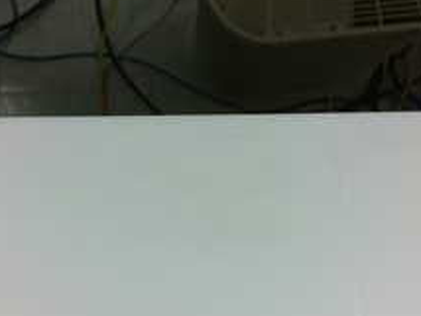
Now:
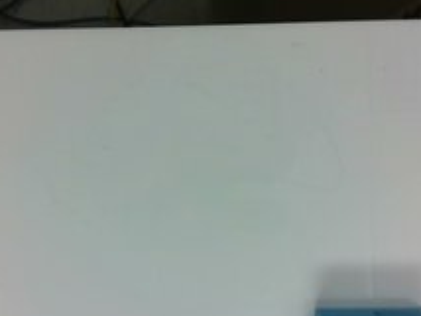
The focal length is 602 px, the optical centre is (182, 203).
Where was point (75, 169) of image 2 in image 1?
[27, 254]
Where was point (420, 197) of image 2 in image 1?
[368, 286]
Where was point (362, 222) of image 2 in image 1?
[312, 310]
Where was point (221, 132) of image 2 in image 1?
[172, 218]
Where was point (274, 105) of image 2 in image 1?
[225, 192]
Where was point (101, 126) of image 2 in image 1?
[53, 211]
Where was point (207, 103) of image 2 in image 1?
[159, 189]
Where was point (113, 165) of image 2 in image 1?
[64, 250]
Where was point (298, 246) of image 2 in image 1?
out of view
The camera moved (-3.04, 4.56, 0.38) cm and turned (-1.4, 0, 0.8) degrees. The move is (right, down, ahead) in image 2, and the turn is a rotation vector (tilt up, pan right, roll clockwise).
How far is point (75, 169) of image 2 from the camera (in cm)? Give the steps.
In image 1: (27, 254)
Lens distortion: small
With the camera's turn undone = (27, 254) rotated by (1.4, 0, -0.8) degrees = (28, 241)
Parallax in y = 241 - 169 = 72 px
Pixels from centre = 241 - 203 = 38 px
Depth = (focal length × move down - pixels from centre × move ahead) / parallax = (602 × 4.56 - 38 × 0.38) / 72 = (2745.12 - 14.44) / 72 = 2730.68 / 72 = 37.9 cm
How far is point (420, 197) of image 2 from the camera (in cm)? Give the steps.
In image 1: (368, 286)
Lens distortion: small
With the camera's turn undone = (368, 286) rotated by (1.4, 0, -0.8) degrees = (368, 268)
Parallax in y = 268 - 197 = 71 px
Pixels from centre = 268 - 203 = 65 px
Depth = (focal length × move down - pixels from centre × move ahead) / parallax = (602 × 4.56 - 65 × 0.38) / 71 = (2745.12 - 24.7) / 71 = 2720.42 / 71 = 38.3 cm
